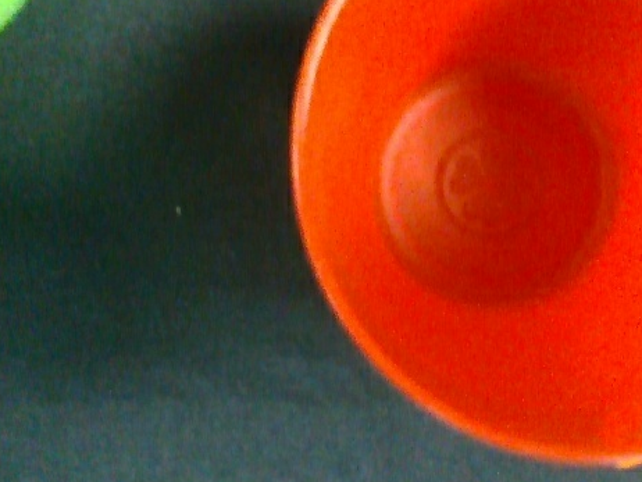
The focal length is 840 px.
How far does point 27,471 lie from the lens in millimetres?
197

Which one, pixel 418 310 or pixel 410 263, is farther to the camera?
pixel 410 263

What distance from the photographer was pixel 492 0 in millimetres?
148

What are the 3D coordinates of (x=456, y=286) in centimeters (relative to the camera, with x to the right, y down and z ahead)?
(3.0, 1.0, 18.7)

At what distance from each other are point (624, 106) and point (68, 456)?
144mm

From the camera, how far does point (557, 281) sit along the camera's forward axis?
0.185m

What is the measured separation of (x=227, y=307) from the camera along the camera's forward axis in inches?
7.62

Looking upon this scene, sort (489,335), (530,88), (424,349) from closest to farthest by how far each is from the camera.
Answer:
(424,349) < (489,335) < (530,88)

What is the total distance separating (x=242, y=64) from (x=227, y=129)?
0.015m

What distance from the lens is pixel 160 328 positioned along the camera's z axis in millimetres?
194

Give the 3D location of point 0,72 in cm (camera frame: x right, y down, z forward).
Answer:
(-7.2, -3.8, 19.4)

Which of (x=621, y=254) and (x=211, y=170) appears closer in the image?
(x=621, y=254)

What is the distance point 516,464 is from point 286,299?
0.210ft

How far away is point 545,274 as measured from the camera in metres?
0.187

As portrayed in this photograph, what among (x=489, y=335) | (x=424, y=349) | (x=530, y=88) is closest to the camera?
(x=424, y=349)

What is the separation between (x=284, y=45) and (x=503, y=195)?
0.060m

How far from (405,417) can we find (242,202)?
6.2 centimetres

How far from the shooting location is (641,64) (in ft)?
0.507

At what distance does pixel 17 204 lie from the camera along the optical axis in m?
0.195

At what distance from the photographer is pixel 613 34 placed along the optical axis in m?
0.151

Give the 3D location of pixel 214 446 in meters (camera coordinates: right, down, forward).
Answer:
(-0.024, 0.047, 0.195)

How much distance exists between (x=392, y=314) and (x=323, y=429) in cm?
6.4

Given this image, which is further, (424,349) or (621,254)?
(621,254)
